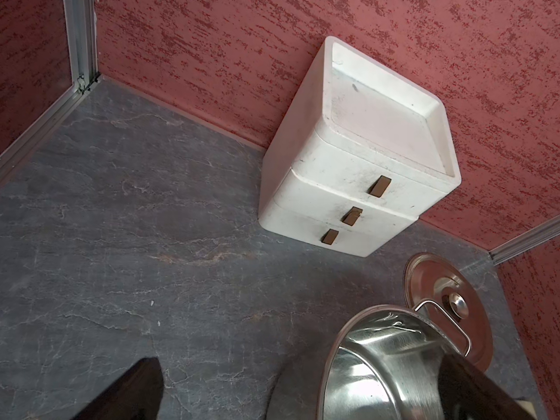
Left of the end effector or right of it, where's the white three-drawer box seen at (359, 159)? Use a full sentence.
To grasp the white three-drawer box seen at (359, 159), the jaws have to slide right.
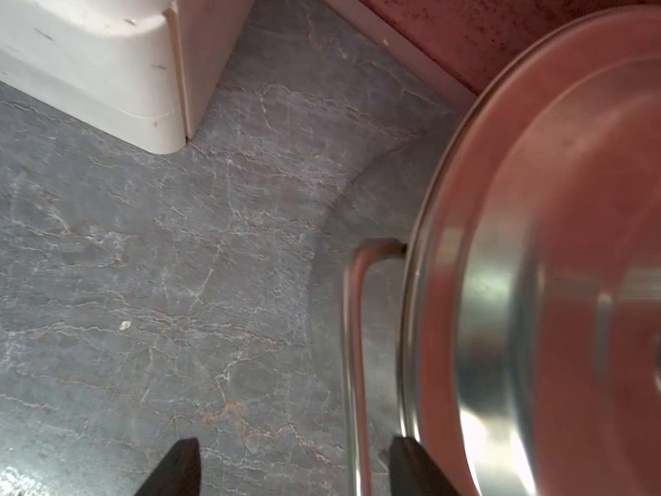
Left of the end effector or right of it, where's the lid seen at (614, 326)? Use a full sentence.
To grasp the lid seen at (614, 326), the jaws have to slide right.
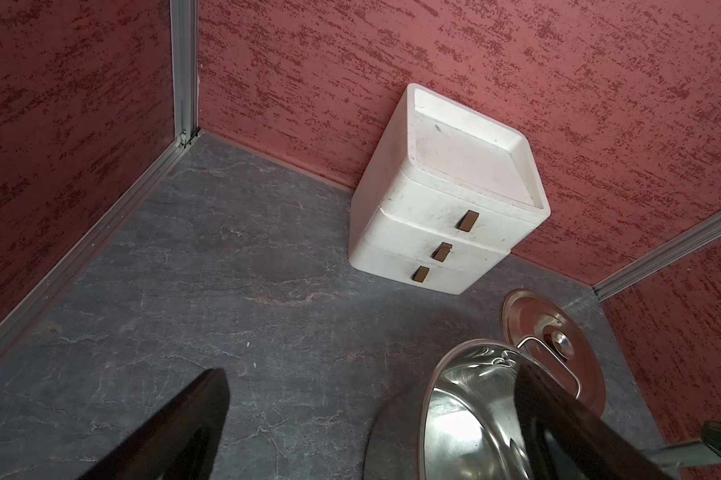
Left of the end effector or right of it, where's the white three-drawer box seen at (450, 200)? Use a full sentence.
To grasp the white three-drawer box seen at (450, 200), the jaws have to slide right.
